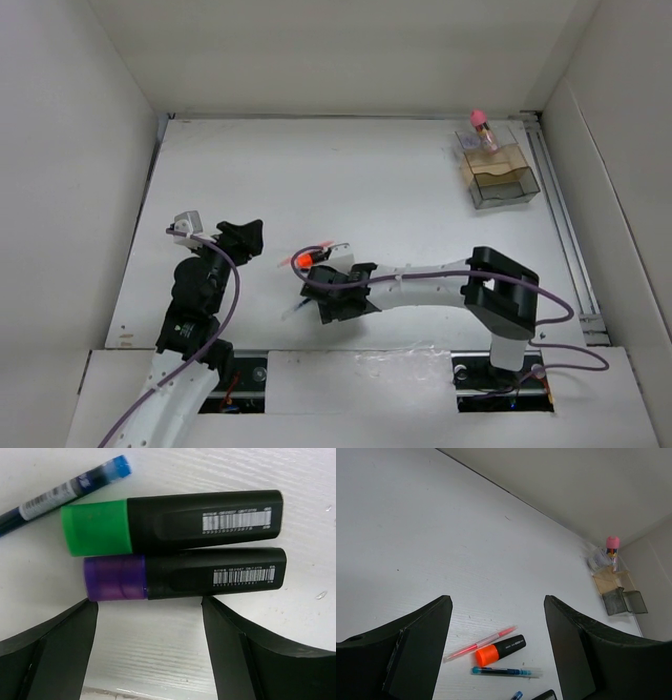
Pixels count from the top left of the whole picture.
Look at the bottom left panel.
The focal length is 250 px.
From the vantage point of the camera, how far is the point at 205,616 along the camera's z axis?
0.461 feet

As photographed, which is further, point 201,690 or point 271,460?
point 201,690

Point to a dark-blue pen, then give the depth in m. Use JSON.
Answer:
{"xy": [37, 507], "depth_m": 0.123}

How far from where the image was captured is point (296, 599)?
150 mm

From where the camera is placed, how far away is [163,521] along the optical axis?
112 mm

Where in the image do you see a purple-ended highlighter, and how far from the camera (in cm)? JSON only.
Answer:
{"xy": [186, 576], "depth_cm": 12.4}

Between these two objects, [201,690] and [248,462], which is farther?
[201,690]

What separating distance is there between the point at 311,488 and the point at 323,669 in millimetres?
105

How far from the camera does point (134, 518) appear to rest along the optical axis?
112 millimetres

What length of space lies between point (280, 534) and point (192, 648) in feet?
0.292

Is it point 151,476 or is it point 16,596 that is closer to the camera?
point 151,476

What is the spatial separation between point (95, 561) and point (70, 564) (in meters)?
0.024

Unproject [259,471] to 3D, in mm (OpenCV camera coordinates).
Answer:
(43, -49, 118)

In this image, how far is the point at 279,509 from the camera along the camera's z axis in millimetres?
116

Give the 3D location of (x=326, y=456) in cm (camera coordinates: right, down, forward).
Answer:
(7.3, -5.4, 11.6)

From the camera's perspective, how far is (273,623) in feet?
0.518

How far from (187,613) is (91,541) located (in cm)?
7.3

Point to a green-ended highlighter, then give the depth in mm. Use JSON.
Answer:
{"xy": [172, 526], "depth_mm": 114}

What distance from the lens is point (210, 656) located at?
0.427ft

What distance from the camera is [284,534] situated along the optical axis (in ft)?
0.433
